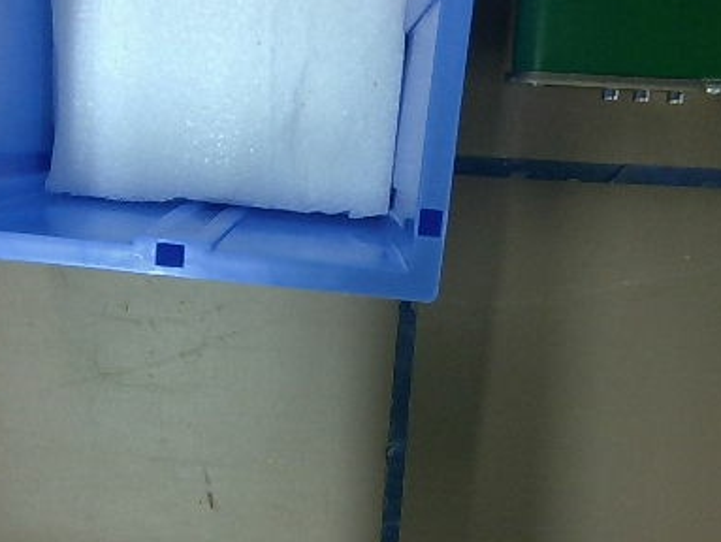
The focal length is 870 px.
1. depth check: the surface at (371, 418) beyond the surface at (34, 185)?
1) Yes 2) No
1)
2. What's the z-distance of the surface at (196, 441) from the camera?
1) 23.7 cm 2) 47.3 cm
2)
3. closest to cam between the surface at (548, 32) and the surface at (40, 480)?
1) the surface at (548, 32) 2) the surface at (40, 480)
1)
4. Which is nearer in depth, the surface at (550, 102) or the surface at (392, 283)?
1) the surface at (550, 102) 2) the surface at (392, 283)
2)
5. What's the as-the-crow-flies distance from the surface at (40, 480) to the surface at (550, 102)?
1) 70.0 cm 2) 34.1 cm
2)
